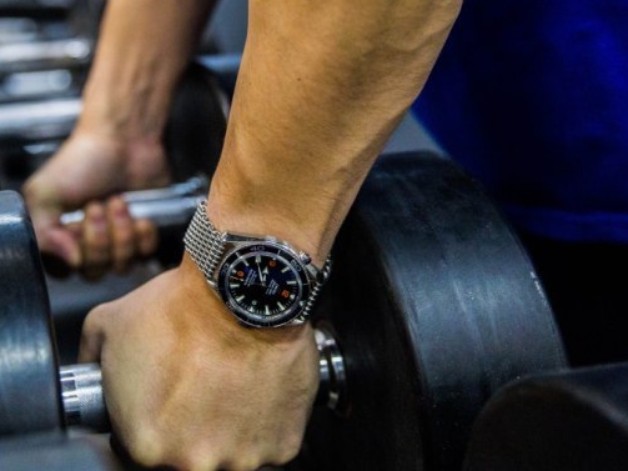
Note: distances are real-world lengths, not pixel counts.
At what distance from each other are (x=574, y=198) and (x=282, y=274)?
0.84ft

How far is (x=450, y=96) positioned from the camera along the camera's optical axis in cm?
83

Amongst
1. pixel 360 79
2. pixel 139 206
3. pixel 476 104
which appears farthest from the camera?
pixel 139 206

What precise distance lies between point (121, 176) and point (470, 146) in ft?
1.18

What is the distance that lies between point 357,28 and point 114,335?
0.27 metres

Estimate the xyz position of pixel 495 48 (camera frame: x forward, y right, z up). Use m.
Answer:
(0.76, 0.13, 0.13)

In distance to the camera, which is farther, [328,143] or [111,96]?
[111,96]

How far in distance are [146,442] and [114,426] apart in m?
0.03

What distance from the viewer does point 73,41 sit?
1.54 m

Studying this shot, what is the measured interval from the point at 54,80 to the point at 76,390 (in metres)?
1.69

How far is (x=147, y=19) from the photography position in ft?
3.22

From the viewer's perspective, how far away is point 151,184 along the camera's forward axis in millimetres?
1065

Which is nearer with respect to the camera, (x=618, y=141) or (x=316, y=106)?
(x=316, y=106)

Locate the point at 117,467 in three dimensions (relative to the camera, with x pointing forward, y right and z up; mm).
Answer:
(462, -84, -99)

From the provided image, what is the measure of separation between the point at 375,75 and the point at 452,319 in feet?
0.51

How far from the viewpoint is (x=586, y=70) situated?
0.70m

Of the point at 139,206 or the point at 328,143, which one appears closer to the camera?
the point at 328,143

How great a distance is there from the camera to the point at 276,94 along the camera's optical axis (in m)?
0.55

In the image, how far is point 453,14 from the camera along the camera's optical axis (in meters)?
0.54

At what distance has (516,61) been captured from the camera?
0.75 m

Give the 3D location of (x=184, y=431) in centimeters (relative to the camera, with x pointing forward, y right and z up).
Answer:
(64, -8, -12)

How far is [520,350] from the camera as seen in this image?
0.62m

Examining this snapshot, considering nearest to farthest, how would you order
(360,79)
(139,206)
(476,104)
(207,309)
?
(360,79) < (207,309) < (476,104) < (139,206)
